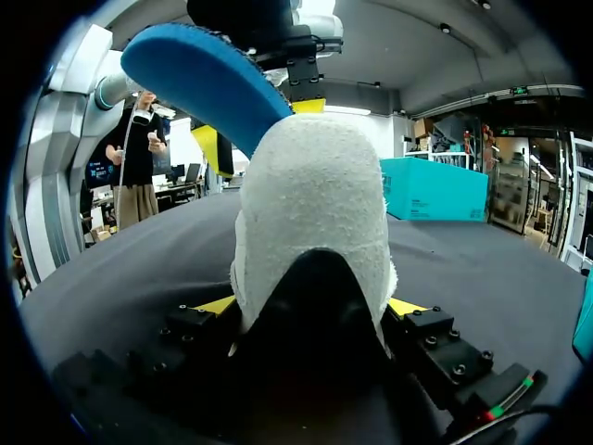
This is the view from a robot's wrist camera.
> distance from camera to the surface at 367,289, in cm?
7.0 cm
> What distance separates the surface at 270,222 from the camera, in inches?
2.7 in
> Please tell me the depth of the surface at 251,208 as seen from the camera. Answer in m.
0.069 m
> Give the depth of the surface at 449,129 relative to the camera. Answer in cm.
243.1 cm
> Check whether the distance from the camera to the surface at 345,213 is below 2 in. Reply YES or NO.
NO
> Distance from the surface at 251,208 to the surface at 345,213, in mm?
34 mm
